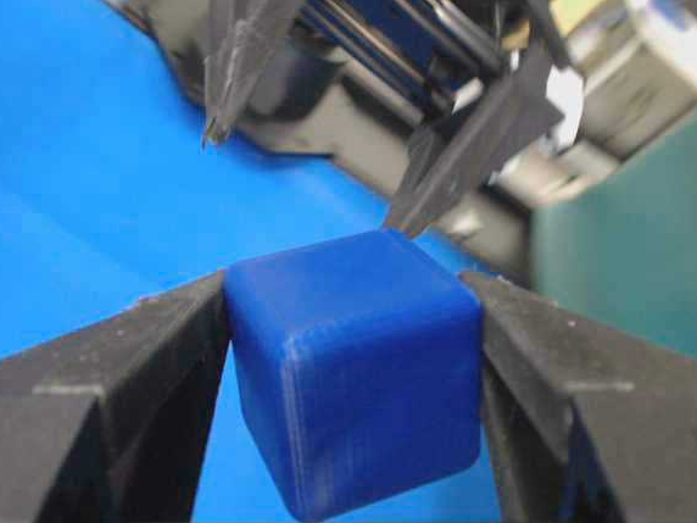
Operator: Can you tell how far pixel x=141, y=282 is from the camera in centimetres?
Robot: 53.0
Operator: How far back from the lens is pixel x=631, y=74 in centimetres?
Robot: 267.8
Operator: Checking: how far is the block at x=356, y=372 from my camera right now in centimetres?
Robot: 12.5
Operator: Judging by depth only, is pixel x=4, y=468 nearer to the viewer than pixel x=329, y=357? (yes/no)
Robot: Yes
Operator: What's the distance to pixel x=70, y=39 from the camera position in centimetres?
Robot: 61.3
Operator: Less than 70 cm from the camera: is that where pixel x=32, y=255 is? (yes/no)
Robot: Yes
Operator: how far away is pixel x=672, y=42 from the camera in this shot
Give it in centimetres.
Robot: 222.7
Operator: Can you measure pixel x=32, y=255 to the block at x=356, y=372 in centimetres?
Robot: 41.4
